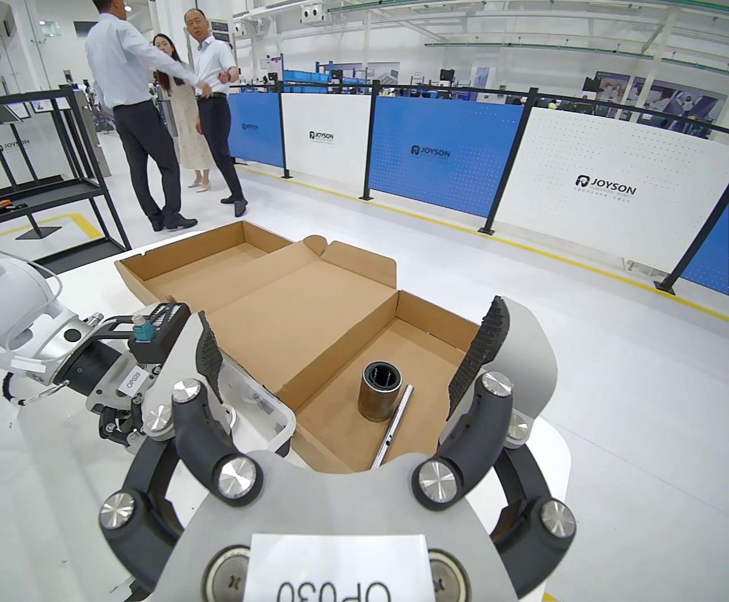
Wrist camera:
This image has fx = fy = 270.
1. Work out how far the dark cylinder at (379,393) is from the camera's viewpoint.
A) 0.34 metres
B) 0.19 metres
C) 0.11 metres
A)
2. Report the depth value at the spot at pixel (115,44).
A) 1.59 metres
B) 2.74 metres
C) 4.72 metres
A)
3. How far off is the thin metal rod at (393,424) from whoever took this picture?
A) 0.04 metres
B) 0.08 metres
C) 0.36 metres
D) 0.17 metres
C)
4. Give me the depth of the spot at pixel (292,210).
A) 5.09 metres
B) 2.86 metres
B)
